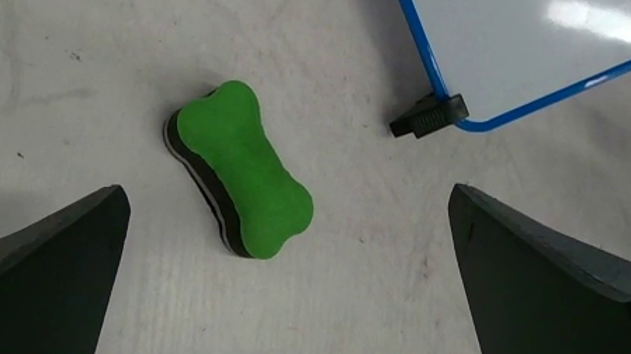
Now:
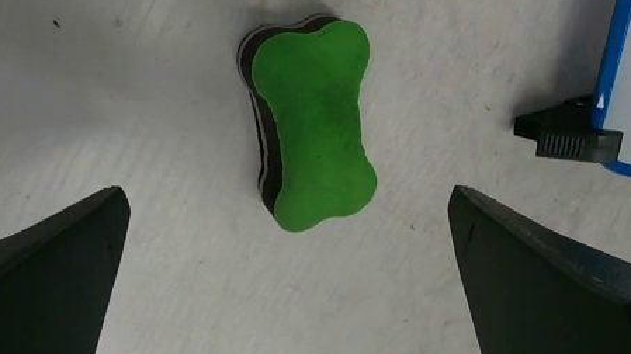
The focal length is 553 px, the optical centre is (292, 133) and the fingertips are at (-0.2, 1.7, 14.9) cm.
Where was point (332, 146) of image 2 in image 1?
[263, 175]
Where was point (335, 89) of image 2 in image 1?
[245, 130]
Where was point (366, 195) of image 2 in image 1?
[308, 211]
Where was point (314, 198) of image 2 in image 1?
[270, 223]
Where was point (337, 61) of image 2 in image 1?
[237, 108]
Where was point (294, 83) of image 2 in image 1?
[214, 133]
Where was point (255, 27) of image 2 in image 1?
[168, 114]
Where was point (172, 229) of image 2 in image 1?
[168, 305]
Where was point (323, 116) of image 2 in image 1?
[246, 153]
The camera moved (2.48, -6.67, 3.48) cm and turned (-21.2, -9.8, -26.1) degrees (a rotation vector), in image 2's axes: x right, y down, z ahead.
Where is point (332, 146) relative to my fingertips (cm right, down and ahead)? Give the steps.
In image 1: (263, 175)
Lens distortion: small
Corrected for the turn = (263, 175) rotated by (21.2, 9.8, 26.1) degrees = (388, -24)
Parallax in y = -24 − 146 = -170 px
Pixels from centre = -24 − 133 = -157 px
Depth = (focal length × move down − pixels from centre × move ahead) ÷ parallax = (553 × (-6.67) − (-157) × 3.48) ÷ (-170) = (-3688.51 − (-546.36)) ÷ (-170) = -3142.15 ÷ (-170) = 18.5 cm
Right of the camera = (x − centre x) × depth ÷ focal length = (332 − 292) × 18.5 ÷ 553 = 1.3 cm
Down from the camera = (y − centre y) × depth ÷ focal length = (146 − 133) × 18.5 ÷ 553 = 0.4 cm
From the fingertips = (right, down, depth) − fingertips = (1.3, 0.4, 18.5) − (-0.2, 1.7, 14.9) = (1.5, -1.3, 3.6) cm
Between the fingers? no
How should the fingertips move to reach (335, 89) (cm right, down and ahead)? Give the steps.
In image 1: (245, 130)
Lens distortion: small
Corrected for the turn = (245, 130) rotated by (21.2, 9.8, 26.1) degrees = (393, -78)
Parallax in y = -78 − 89 = -167 px
Pixels from centre = -78 − 133 = -211 px
Depth = (focal length × move down − pixels from centre × move ahead) ÷ parallax = (553 × (-6.67) − (-211) × 3.48) ÷ (-167) = (-3688.51 − (-734.28)) ÷ (-167) = -2954.23 ÷ (-167) = 17.7 cm
Right of the camera = (x − centre x) × depth ÷ focal length = (335 − 292) × 17.7 ÷ 553 = 1.4 cm
Down from the camera = (y − centre y) × depth ÷ focal length = (89 − 133) × 17.7 ÷ 553 = -1.4 cm
From the fingertips = (right, down, depth) − fingertips = (1.4, -1.4, 17.7) − (-0.2, 1.7, 14.9) = (1.6, -3.1, 2.8) cm
Between the fingers? no
